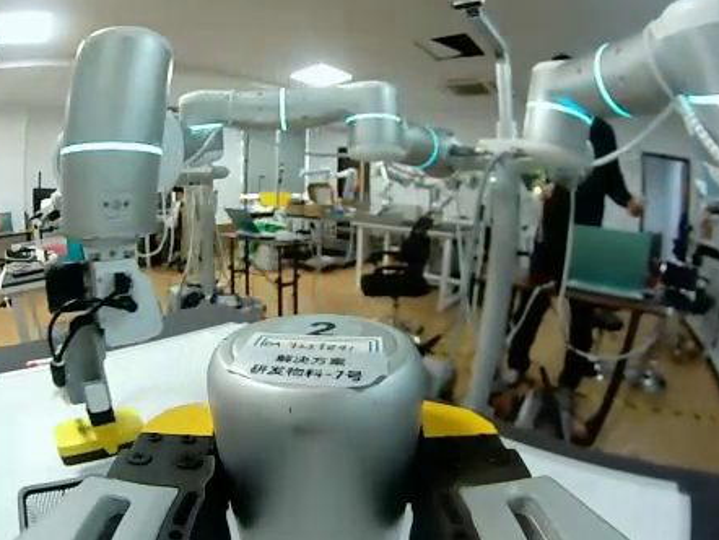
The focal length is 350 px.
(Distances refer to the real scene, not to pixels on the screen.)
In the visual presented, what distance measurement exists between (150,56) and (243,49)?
3632 mm

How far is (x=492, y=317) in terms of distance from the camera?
108.5 cm

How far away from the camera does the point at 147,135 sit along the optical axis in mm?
230

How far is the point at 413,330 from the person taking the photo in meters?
2.539

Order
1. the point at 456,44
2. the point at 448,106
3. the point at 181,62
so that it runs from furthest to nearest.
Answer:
the point at 448,106 → the point at 181,62 → the point at 456,44

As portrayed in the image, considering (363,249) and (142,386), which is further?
(363,249)

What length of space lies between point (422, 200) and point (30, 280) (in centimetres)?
423.3

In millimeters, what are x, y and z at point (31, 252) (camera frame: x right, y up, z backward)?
(-1523, 62, -1064)

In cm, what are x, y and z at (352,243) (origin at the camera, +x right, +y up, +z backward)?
(-10.5, 39.1, -504.0)

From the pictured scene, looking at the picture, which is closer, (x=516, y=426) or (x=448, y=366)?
(x=516, y=426)

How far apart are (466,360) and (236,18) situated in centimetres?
327.0

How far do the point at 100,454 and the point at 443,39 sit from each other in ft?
11.868

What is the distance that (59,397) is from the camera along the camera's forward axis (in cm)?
34.8

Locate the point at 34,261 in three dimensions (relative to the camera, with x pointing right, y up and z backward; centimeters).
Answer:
(-147.6, 2.3, -105.4)

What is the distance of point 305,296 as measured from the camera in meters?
3.488

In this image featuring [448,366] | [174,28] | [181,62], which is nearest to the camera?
[448,366]

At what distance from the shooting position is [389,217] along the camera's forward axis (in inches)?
155.23

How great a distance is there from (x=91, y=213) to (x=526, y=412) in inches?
52.26

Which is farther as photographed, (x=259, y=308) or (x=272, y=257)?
(x=272, y=257)

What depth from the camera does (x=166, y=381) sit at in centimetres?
47.0

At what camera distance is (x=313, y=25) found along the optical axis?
2541 millimetres

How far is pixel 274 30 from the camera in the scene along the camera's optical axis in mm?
2594

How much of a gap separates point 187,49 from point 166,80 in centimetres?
365.4
